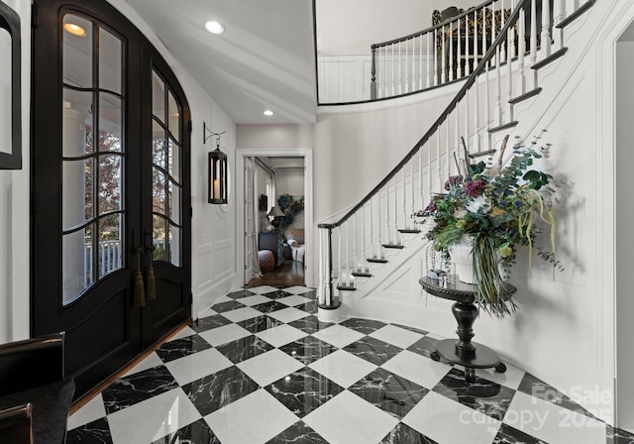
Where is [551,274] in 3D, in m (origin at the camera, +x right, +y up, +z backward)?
(1.57, -0.35, -1.93)

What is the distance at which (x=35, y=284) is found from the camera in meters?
1.49

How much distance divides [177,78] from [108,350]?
251 centimetres

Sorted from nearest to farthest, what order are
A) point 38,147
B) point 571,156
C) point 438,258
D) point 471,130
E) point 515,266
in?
point 38,147, point 571,156, point 515,266, point 438,258, point 471,130

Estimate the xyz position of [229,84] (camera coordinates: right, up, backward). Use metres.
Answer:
(-1.00, 1.56, -3.27)

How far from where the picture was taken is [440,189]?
3.00 meters

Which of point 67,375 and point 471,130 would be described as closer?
point 67,375

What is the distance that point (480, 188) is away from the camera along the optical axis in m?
1.87

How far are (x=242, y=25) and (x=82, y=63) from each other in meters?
1.13

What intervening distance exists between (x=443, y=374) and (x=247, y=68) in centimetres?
320

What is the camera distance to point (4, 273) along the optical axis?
1.35m

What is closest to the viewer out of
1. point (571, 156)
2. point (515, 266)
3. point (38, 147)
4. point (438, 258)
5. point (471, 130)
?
point (38, 147)

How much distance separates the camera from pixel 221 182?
141 inches

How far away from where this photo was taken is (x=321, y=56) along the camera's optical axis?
4.86 m

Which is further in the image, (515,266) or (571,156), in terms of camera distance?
(515,266)

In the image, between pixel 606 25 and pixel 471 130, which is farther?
pixel 471 130

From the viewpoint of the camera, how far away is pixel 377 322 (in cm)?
307

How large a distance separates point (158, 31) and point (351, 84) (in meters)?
3.28

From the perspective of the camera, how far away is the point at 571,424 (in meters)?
1.54

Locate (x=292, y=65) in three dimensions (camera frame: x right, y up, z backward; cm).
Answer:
(-24, 153, -282)

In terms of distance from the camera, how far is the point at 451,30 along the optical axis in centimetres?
404

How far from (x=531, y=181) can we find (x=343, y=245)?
2798 mm

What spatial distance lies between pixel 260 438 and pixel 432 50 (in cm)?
561
